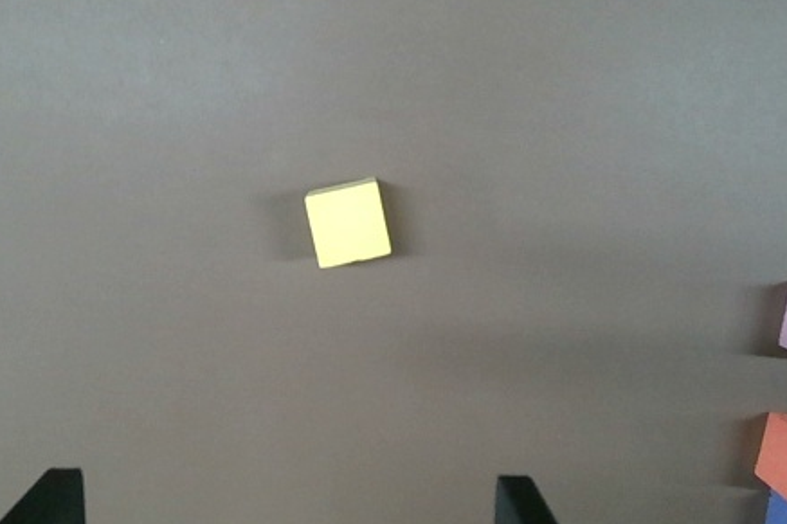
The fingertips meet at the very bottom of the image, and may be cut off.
**Is the pointing axis of your fingers within 0.04 meters of the loose yellow block @ [348, 222]? Format: JSON**
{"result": false}

**How much farther forward along the approach axis is the loose yellow block @ [348, 222] than the fingertips? [metres] Format: JSON**
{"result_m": 0.398}

